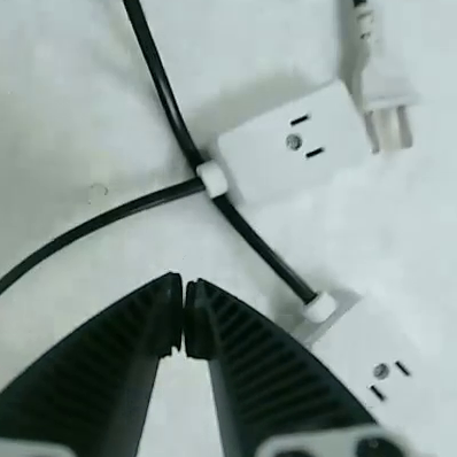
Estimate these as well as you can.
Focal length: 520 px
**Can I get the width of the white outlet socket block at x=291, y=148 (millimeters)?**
29 millimeters

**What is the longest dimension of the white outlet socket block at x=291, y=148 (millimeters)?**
51 millimeters

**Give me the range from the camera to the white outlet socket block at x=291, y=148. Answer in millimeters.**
179 millimeters

